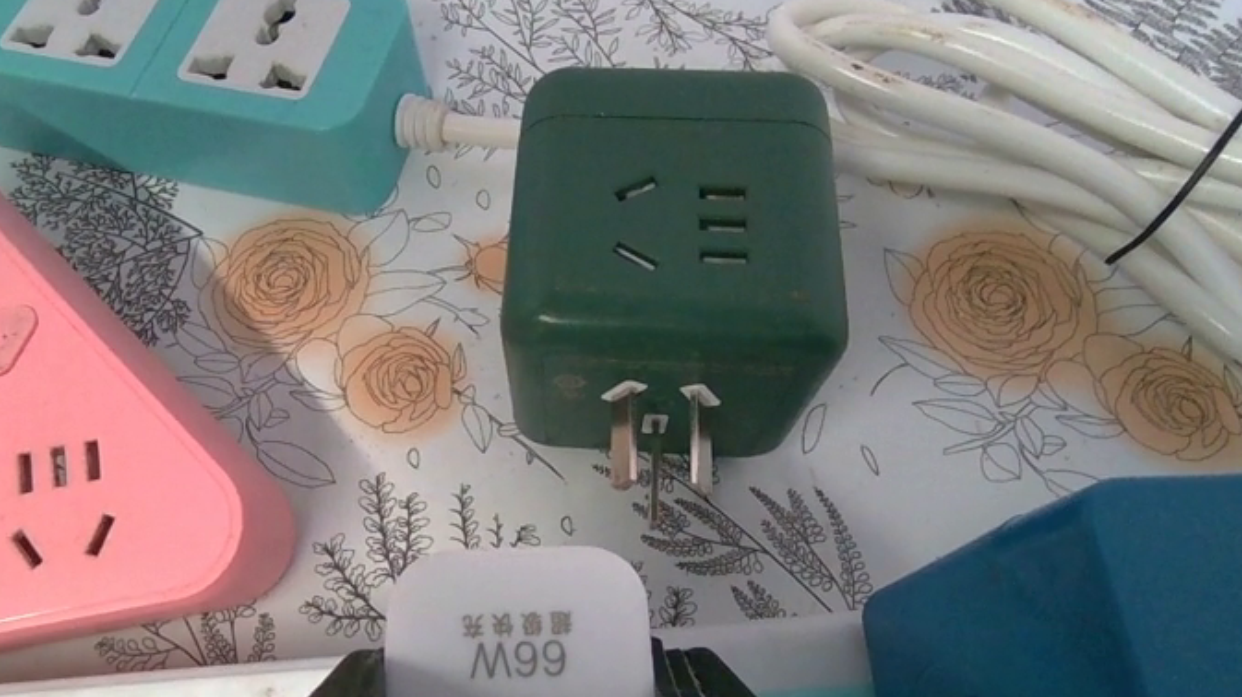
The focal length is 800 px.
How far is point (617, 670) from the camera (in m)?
0.083
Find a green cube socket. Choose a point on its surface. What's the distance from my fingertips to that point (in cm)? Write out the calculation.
Where the fingertips would meet: at (534, 696), depth ~ 9.5 cm
Green cube socket: at (674, 283), depth ~ 12.6 cm
Forward = object depth - fingertip depth = 12.6 - 9.5 = 3.1 cm
Right of the fingertips ~ 2.3 cm
Down from the fingertips ~ -5.5 cm
Total distance = sqrt(forward**2 + right**2 + down**2) = sqrt(3.1**2 + 2.3**2 + (-5.5)**2) = 6.7 cm
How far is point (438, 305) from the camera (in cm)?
19.4
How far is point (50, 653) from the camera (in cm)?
16.5
